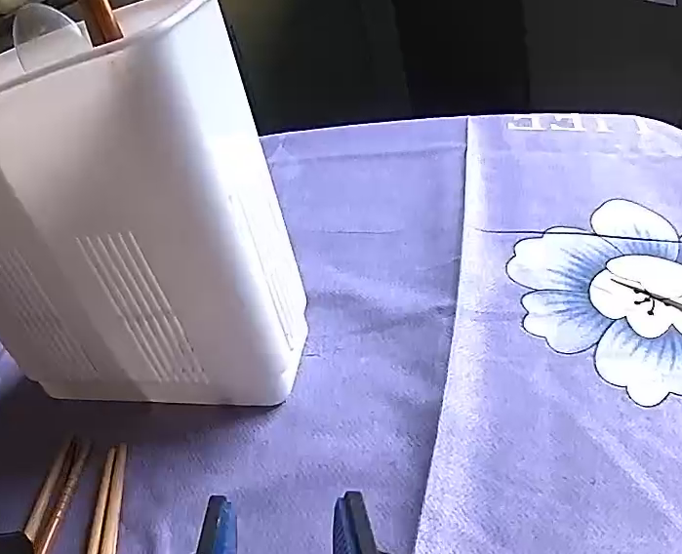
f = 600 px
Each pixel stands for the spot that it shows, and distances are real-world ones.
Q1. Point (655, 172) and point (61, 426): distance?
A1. roughly 36.7 centimetres

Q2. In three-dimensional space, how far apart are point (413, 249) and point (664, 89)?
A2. roughly 66.2 centimetres

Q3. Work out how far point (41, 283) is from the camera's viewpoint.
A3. roughly 21.4 centimetres

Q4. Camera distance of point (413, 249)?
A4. roughly 31.4 centimetres

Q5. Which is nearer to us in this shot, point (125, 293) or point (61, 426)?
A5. point (125, 293)

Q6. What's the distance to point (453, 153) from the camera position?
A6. roughly 38.6 centimetres

